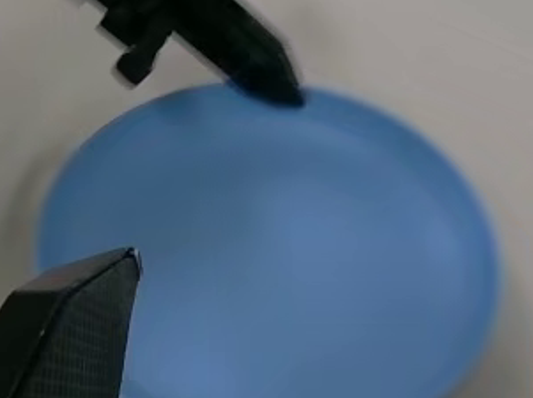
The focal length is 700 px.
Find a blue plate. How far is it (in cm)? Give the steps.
Location: (271, 264)
Edges: (39, 260), (497, 278)
Span in the image = sqrt((497 - 39)^2 + (278 - 260)^2) = 458 px
Physical span: about 19.1 cm
Depth = focal length * physical span / span in the image = 700 * 19.1 / 458 = 29.2 cm
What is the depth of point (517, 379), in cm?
28.2
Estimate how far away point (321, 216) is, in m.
0.33
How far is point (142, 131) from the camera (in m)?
0.33
